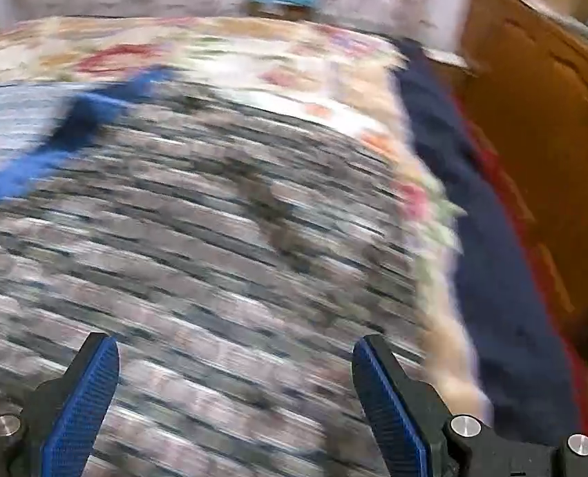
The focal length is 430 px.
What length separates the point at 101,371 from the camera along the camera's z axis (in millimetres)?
96

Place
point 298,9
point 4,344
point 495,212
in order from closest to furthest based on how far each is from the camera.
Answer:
point 4,344 < point 495,212 < point 298,9

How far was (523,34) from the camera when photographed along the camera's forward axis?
1.317 meters

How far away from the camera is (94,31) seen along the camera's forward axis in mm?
1180

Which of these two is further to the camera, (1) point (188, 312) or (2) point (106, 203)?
(2) point (106, 203)

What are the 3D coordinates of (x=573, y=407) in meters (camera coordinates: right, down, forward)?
(0.384, 0.222, 0.454)

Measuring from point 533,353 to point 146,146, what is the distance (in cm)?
53.5

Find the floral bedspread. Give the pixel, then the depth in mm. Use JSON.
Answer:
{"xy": [204, 52], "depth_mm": 1085}

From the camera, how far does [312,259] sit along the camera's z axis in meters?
0.218

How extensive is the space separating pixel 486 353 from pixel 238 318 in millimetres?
435

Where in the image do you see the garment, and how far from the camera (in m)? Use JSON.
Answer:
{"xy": [170, 211], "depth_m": 0.229}

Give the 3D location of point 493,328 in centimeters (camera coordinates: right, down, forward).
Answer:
(27.6, 12.1, 53.4)

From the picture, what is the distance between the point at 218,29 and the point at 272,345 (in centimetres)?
126.6

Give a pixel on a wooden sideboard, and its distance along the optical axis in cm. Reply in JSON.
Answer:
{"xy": [584, 149], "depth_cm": 103.2}

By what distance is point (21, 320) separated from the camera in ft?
0.545

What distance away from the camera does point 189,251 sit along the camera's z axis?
0.210 m

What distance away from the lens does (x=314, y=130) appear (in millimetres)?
292

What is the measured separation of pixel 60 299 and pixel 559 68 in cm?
148.4

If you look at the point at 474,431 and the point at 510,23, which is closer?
the point at 474,431

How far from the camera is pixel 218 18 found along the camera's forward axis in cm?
127.8
